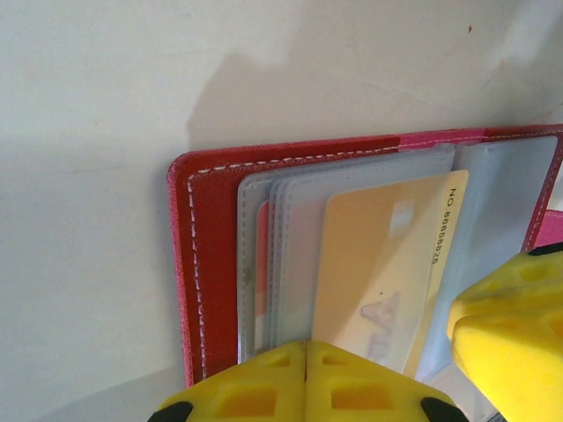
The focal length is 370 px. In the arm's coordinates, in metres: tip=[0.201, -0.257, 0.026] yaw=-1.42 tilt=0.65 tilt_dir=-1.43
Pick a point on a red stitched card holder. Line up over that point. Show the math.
Red stitched card holder: at (204, 178)
Spot straight below the gripper: (280, 334)
Gap right in the image ≈ -0.018 m
Gap up in the image ≈ 0.051 m
Image right, in the arm's axes = (cos(yaw), sin(yaw)) = (cos(-1.42), sin(-1.42)) = (0.150, -0.989)
Image up, in the arm's axes = (-sin(yaw), cos(yaw)) = (0.989, 0.150)
Move = gap right × image right + gap up × image up = -0.018 × (0.150, -0.989) + 0.051 × (0.989, 0.150) = (0.048, 0.025) m
Target = tip + move = (0.201, -0.257) + (0.048, 0.025) = (0.249, -0.232) m
Length of the move = √(0.048² + 0.025²) = 0.054 m
Lined up to begin with (within 0.02 m)? 0.054 ≥ 0.02, so no
